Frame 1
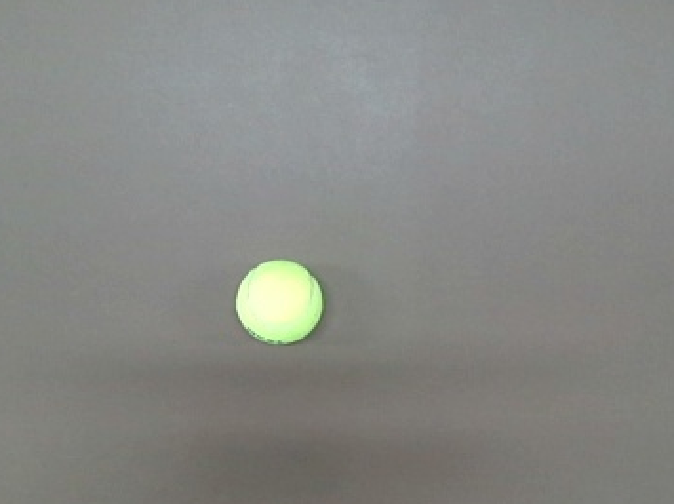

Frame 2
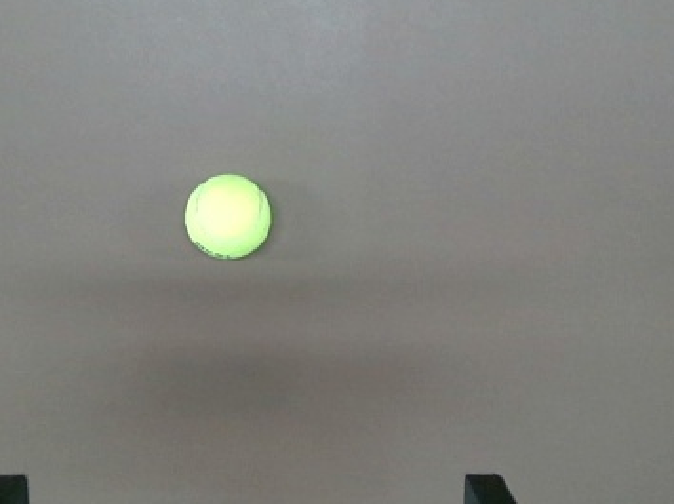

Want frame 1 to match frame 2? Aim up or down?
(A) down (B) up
A
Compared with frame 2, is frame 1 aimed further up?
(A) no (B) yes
B
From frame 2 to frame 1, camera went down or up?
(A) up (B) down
A
